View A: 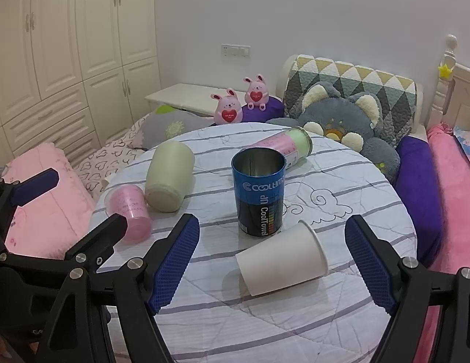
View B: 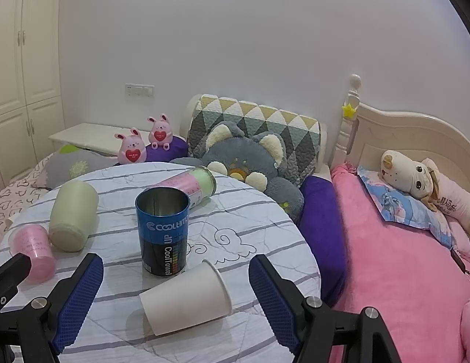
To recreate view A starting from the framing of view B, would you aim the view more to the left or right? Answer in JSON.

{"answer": "left"}

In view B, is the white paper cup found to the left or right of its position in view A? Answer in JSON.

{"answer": "left"}

